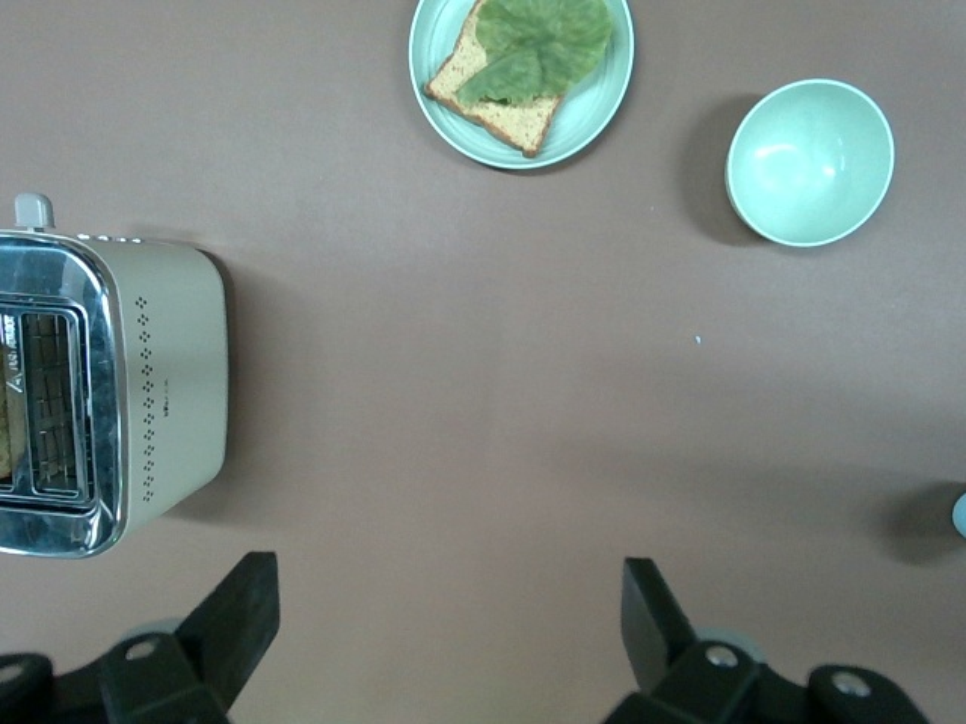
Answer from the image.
[INFO] the toaster seen at 112,320 gripper-relative location (cm): left by 26.2, up by 7.4, forward by 26.3
